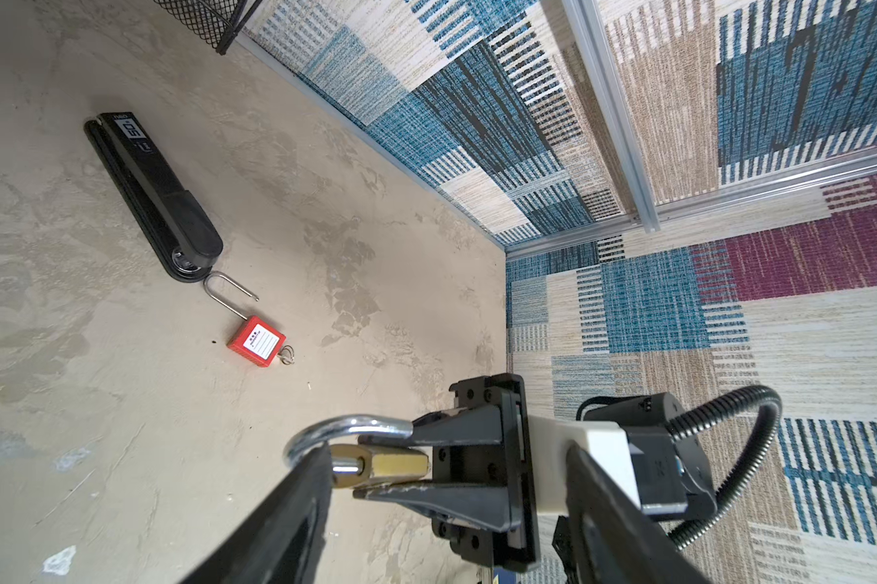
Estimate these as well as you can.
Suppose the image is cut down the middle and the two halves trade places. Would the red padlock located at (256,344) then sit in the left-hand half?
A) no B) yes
A
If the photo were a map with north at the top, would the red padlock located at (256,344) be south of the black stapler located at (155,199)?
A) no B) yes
B
